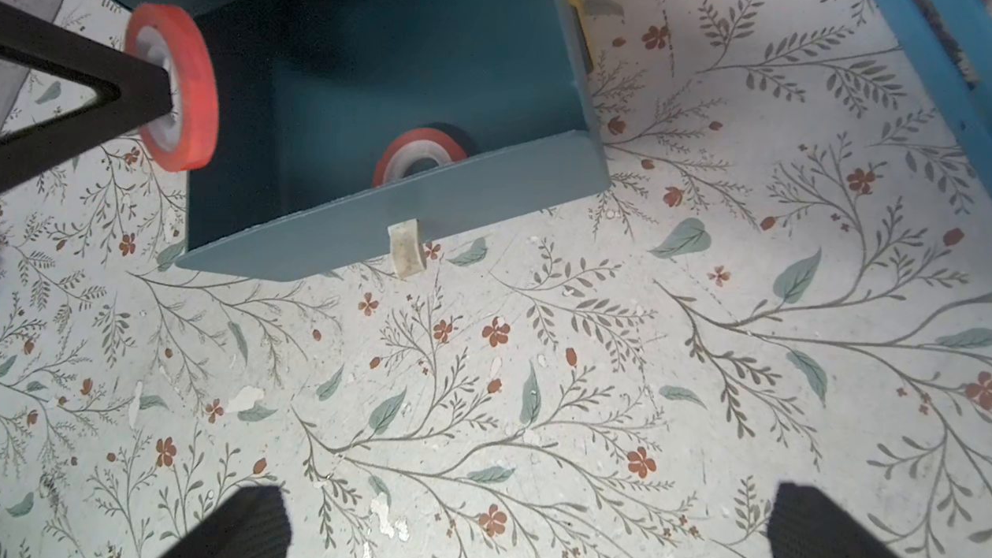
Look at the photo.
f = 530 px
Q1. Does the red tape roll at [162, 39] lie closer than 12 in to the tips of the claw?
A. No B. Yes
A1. B.

